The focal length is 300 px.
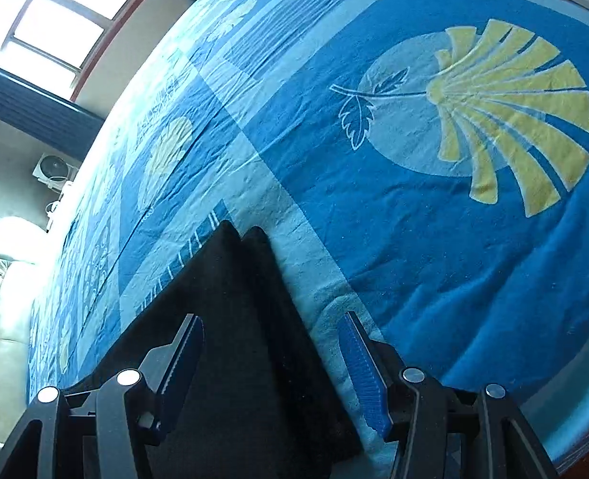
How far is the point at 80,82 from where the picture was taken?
2.113 meters

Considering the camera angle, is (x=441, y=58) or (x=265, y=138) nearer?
(x=441, y=58)

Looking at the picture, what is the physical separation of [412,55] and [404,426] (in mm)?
188

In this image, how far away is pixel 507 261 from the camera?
3.51 inches

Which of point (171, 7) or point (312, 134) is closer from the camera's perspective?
point (312, 134)

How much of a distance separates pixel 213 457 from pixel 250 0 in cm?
64.9

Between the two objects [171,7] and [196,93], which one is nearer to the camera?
[196,93]

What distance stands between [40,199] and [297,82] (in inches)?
119.17

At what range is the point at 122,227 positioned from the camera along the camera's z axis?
35.7 centimetres

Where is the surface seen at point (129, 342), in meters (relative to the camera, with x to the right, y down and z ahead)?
(-0.134, 0.085, 0.202)

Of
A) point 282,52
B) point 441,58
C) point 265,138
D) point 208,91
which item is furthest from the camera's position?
point 208,91

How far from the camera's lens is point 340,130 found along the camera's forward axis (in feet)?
0.533

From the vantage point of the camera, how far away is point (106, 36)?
6.382ft

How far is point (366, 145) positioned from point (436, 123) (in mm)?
40

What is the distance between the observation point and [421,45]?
0.472ft

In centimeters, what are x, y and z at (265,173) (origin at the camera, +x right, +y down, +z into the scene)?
(-1.9, -4.4, 19.1)

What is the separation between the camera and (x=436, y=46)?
0.136 meters

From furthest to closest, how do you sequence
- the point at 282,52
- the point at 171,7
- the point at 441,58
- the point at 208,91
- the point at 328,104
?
the point at 171,7 → the point at 208,91 → the point at 282,52 → the point at 328,104 → the point at 441,58

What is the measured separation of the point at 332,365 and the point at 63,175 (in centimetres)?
318.0

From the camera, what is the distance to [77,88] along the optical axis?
213.9 cm

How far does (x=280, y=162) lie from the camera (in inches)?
7.28

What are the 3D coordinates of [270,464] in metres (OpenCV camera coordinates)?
(-0.009, 0.105, 0.108)
